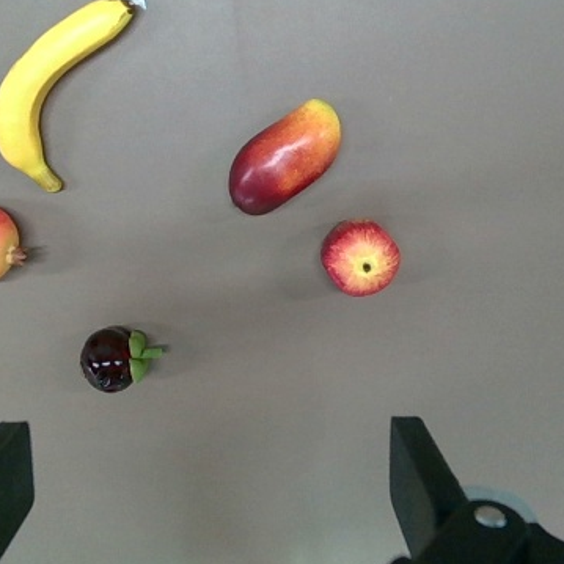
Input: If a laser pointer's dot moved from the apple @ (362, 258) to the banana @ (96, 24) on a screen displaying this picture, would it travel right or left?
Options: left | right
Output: left
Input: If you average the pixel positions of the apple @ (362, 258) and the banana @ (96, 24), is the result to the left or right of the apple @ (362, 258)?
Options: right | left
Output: left
